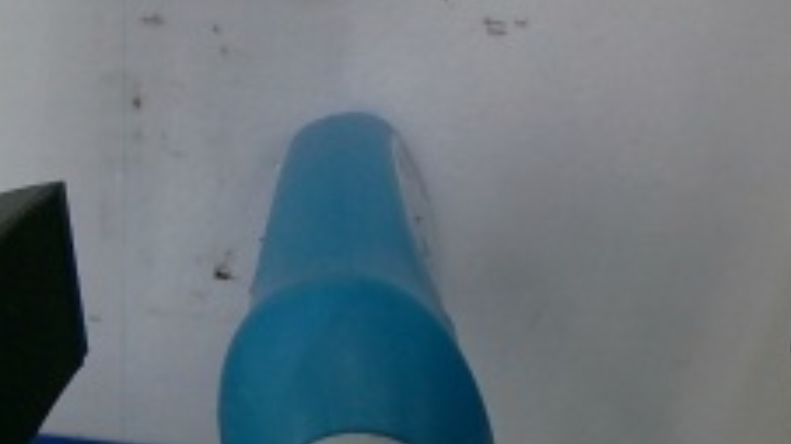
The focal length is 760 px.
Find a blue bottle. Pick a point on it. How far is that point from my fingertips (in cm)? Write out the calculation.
Where the fingertips would meet: pixel (436, 242), depth ≈ 11.4 cm
Blue bottle: pixel (358, 442), depth ≈ 12.5 cm
Forward = object depth − fingertip depth = 12.5 − 11.4 = 1.1 cm
Right of the fingertips ≈ -1.2 cm
Down from the fingertips ≈ 3.4 cm
Distance = √(forward² + right² + down²) = √(1.1² + (-1.2)² + 3.4²) = 3.8 cm
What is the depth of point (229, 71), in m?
0.29
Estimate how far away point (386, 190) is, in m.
0.20
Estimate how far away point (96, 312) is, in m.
0.31
